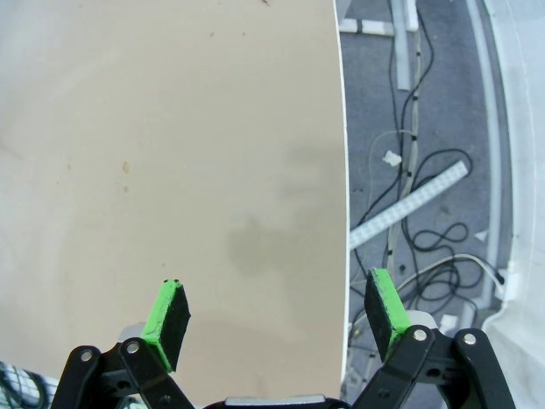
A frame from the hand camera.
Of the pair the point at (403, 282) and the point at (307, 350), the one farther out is the point at (403, 282).
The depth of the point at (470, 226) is 1.151 m.
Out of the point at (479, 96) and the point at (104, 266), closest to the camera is the point at (104, 266).
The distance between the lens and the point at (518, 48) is 0.901 m.
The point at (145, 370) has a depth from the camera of 0.076 m.
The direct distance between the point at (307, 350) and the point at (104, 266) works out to 0.243 m.
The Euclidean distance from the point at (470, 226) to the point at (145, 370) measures 1.378 m.
